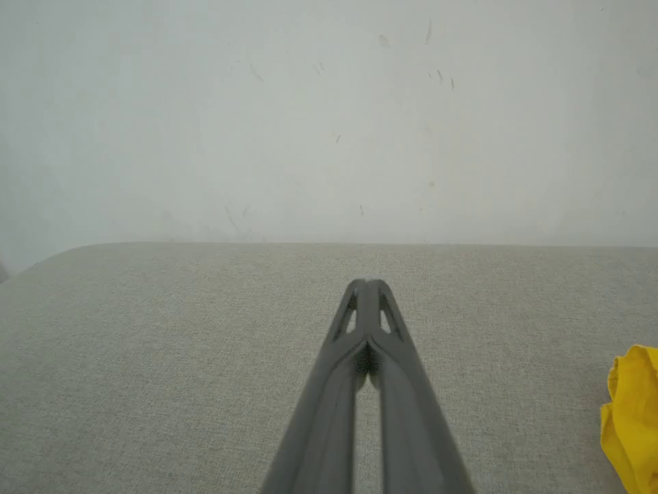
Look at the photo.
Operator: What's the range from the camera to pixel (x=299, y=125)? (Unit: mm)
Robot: 567 mm
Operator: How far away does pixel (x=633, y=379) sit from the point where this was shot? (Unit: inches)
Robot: 7.4 in
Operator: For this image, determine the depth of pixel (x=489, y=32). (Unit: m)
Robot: 0.432 m
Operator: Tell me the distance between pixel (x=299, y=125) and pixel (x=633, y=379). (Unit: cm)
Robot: 53.3 cm
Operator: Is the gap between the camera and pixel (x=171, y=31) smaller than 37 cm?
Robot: no
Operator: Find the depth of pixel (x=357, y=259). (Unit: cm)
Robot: 43.2 cm
